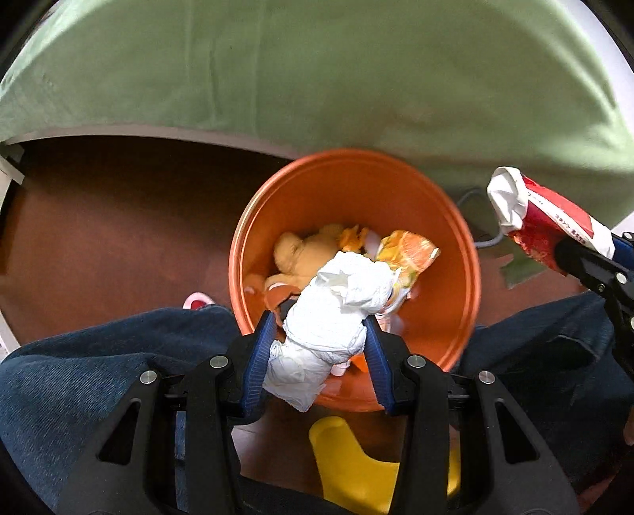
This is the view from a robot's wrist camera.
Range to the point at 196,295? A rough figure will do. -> That's 42 cm.
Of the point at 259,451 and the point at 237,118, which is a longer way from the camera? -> The point at 259,451 is the more distant one.
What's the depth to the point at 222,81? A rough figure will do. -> The camera is 17 cm from the point at 222,81.
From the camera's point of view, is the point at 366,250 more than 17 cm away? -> Yes.
